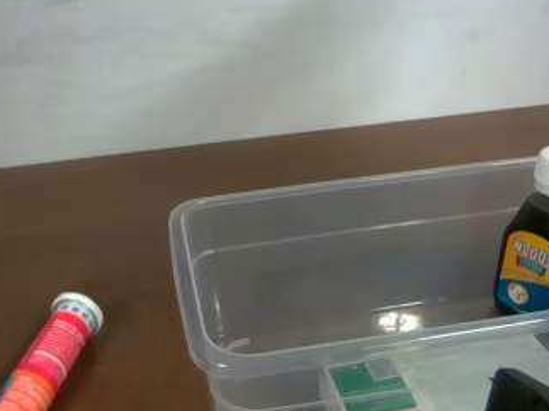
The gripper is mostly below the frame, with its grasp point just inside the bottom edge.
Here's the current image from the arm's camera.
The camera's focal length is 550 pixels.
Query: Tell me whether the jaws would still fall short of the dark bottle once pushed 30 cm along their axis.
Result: No
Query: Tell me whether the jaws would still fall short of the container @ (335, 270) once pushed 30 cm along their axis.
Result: No
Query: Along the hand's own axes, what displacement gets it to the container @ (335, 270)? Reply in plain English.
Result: You'd move 7.1 cm right, 11.7 cm down and 22.5 cm forward.
